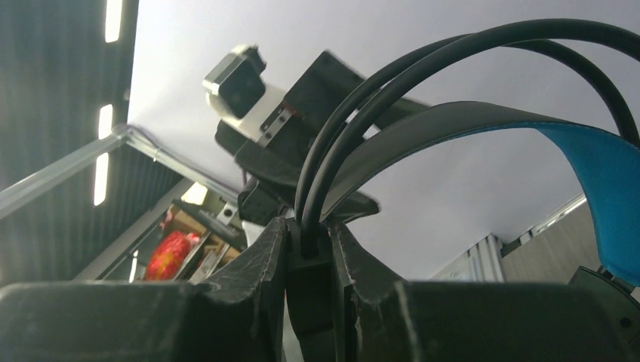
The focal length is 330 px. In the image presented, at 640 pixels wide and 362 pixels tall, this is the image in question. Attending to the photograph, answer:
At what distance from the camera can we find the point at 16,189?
2.134 ft

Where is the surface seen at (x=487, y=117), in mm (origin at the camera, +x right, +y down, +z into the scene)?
(68, -27, 129)

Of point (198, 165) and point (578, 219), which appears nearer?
point (578, 219)

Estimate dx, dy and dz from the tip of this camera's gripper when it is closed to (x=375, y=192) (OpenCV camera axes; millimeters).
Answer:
(146, 1, 639)

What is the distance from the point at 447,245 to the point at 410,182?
0.209 meters

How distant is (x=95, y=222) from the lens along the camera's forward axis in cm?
338.8

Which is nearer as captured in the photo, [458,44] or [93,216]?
[458,44]

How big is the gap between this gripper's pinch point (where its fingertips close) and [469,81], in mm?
568

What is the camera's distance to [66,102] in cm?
238.2

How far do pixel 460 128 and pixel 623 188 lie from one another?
82 millimetres

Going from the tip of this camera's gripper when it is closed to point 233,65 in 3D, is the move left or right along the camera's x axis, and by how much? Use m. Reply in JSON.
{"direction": "left", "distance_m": 0.064}

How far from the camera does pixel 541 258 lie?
598 mm

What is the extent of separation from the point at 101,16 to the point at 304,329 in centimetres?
297.2

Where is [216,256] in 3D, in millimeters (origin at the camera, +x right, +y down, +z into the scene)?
(-1158, 834, 3784)

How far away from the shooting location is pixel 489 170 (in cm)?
68.0

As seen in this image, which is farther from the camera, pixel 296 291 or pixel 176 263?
pixel 176 263

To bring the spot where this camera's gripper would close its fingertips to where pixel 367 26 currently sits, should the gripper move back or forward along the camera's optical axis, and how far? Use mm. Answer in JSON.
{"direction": "forward", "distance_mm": 436}

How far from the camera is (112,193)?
3399 mm

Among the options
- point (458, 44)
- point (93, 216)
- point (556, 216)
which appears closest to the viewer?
point (458, 44)

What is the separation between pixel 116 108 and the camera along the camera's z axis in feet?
9.316

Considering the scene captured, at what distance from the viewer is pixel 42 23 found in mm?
2004

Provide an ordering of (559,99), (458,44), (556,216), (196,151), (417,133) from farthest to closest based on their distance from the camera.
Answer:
(196,151) → (556,216) → (559,99) → (417,133) → (458,44)

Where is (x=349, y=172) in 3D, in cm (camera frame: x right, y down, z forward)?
(1.4, -0.5, 13.4)

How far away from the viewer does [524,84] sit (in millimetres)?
573

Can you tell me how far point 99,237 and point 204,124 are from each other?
3.549 m

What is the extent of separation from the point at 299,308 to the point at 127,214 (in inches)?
170.18

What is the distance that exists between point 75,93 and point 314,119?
2856 millimetres
